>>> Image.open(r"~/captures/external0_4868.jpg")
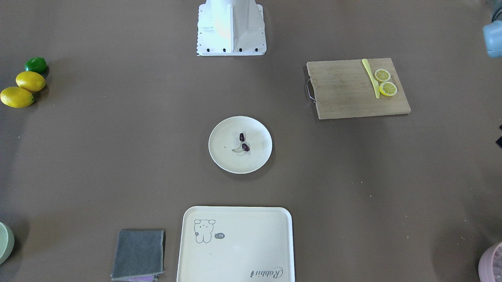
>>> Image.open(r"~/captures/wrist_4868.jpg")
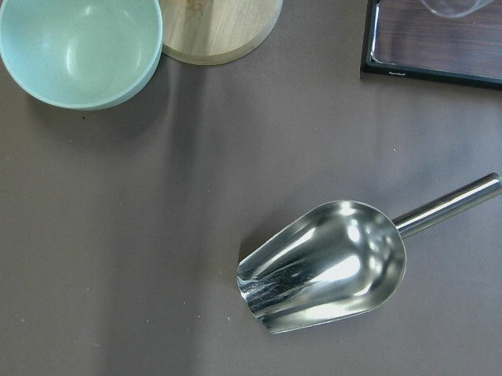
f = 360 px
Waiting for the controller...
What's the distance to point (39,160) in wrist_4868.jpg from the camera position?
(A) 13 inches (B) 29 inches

(A) 13 inches

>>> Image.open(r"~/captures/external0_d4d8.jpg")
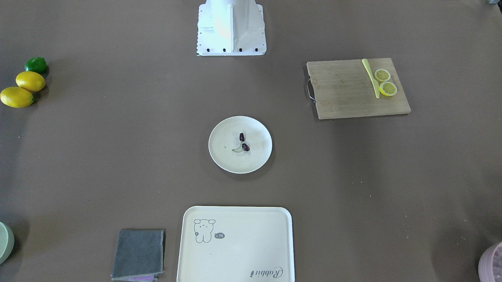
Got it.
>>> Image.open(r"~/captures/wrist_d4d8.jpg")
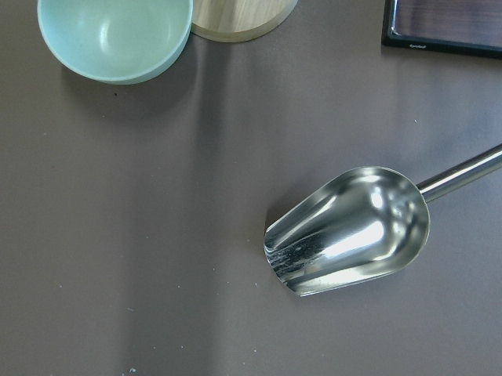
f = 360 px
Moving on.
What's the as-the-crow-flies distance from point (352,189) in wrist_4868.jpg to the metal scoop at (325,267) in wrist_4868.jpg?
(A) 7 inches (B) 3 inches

(B) 3 inches

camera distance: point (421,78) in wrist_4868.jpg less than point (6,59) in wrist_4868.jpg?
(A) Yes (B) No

(B) No

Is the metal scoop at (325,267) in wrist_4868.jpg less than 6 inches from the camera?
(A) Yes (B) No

(B) No

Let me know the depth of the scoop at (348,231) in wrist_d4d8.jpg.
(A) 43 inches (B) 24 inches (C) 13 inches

(C) 13 inches

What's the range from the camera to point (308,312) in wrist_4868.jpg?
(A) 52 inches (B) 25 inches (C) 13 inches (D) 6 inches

(C) 13 inches

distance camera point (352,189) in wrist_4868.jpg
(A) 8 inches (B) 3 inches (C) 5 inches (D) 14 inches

(D) 14 inches

